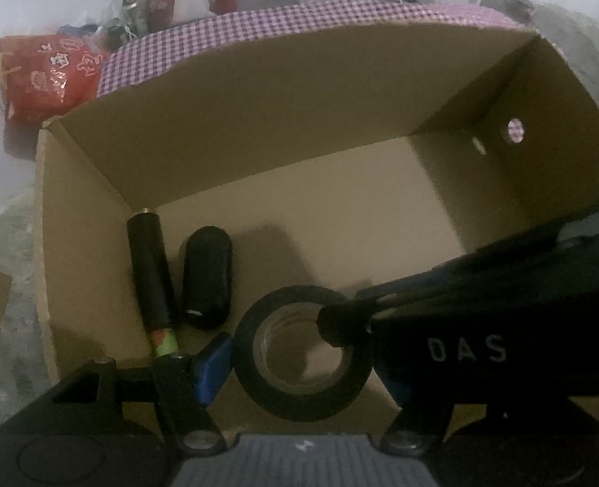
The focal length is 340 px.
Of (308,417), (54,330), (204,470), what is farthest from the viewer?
(308,417)

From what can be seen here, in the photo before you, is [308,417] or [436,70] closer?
[308,417]

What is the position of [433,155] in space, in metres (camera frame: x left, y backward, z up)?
(-0.109, -0.261, 0.073)

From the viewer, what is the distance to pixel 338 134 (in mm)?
239

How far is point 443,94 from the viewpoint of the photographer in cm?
22.4

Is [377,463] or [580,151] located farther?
[580,151]

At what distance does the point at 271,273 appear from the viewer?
227 millimetres

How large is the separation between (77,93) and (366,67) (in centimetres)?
74.6

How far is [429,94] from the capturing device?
0.22 m

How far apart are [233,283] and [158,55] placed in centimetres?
26.7

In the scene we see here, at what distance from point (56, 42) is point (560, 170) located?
3.301 ft

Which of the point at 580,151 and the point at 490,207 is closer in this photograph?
the point at 580,151

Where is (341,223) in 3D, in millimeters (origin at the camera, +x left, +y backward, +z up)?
(-29, -239, 14)

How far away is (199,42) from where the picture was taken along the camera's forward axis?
0.32 meters

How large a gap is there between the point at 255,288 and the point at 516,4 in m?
1.86

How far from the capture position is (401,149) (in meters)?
0.26

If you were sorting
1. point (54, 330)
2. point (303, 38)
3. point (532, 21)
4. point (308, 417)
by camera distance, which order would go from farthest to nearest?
point (532, 21) > point (303, 38) > point (308, 417) > point (54, 330)

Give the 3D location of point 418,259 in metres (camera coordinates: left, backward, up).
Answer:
(-0.083, -0.231, -0.010)

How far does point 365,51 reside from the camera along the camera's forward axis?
17.4 centimetres

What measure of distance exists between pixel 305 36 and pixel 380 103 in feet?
0.28

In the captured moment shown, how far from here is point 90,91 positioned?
657 millimetres

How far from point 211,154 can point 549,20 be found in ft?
6.72

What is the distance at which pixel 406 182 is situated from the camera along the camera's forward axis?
0.25 m
